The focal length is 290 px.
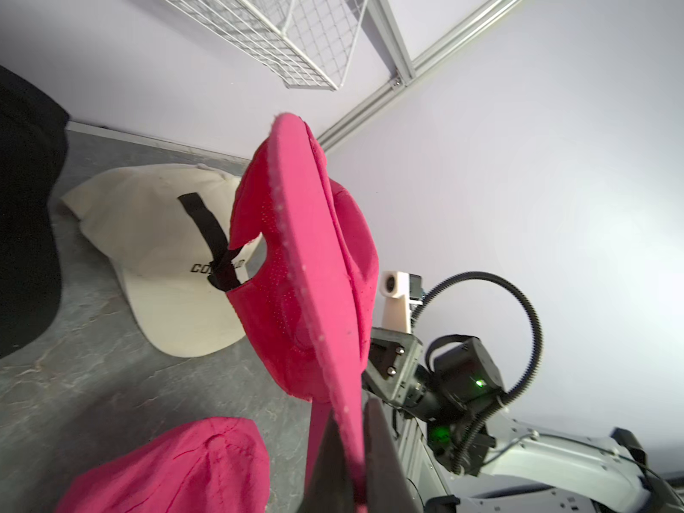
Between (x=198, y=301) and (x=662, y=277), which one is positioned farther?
(x=662, y=277)

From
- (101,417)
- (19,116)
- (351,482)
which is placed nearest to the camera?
(351,482)

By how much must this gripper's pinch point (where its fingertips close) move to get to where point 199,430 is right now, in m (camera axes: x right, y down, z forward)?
(-0.128, 0.095, 0.164)

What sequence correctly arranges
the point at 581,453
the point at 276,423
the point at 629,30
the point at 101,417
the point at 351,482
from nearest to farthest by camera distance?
the point at 351,482, the point at 101,417, the point at 581,453, the point at 276,423, the point at 629,30

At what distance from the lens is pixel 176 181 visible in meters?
0.328

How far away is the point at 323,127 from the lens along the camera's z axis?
2.432 ft

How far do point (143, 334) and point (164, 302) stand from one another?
0.039m

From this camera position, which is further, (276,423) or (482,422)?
(276,423)

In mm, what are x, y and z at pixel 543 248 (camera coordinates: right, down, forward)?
(453, -18, 637)

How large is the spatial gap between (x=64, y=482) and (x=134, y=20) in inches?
17.06

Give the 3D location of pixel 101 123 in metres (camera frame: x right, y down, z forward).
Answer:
(-0.339, -0.175, 0.409)

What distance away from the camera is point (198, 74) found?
425 millimetres

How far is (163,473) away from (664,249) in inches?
34.26

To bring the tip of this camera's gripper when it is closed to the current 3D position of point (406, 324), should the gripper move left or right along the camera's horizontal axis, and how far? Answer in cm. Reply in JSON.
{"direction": "right", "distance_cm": 6.9}

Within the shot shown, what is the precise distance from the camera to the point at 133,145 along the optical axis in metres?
0.428

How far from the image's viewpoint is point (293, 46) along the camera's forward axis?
21.9 cm

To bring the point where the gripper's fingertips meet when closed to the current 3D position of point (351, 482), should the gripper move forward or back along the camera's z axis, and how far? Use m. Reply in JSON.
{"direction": "back", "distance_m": 0.029}

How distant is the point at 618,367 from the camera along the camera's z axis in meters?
0.612

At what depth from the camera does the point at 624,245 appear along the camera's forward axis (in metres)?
0.583

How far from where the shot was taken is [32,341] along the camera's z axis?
24.8cm

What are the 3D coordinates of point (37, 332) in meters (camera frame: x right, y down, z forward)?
(-0.261, 0.061, 0.253)

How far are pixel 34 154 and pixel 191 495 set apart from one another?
0.978ft

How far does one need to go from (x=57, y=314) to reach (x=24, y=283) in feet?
0.138

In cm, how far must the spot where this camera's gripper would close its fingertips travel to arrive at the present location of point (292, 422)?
42.3

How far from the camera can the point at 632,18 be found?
53.2cm

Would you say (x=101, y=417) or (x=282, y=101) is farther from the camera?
(x=282, y=101)

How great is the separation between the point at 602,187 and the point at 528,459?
55.0 centimetres
